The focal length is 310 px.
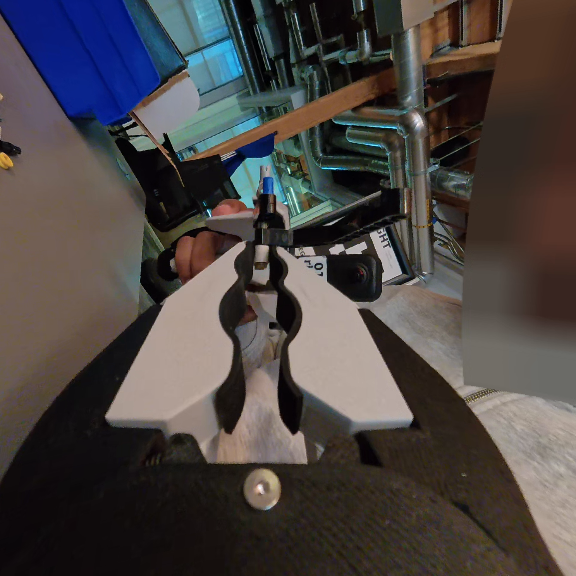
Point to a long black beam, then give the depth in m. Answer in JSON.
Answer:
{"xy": [349, 220], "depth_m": 0.171}

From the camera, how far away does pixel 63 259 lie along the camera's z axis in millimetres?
166

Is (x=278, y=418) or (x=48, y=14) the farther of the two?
(x=48, y=14)

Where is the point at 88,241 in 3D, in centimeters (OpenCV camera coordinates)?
(-14.1, -3.3, 20.9)

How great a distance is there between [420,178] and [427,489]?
2.953 m

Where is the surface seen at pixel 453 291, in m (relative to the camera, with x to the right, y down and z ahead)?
(1.516, 0.026, 3.021)

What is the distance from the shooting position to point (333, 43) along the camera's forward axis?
3.465 m

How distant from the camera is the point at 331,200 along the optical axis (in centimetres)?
438.2

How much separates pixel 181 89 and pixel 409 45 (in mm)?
2722

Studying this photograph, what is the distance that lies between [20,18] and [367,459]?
41.9cm

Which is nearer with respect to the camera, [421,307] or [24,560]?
[24,560]

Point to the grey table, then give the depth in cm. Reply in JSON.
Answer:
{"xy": [16, 307], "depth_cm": 11.5}

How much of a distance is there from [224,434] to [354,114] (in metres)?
3.328

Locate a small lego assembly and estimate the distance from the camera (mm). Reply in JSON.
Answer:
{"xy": [271, 234], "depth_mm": 149}

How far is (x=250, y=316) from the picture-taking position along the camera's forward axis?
0.988ft

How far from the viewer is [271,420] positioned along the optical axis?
214 millimetres

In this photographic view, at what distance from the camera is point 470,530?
0.049m

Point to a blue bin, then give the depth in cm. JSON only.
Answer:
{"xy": [56, 5], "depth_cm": 25.5}

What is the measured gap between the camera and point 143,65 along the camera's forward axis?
29.2 cm

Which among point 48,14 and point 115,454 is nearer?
point 115,454

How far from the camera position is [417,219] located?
9.421ft
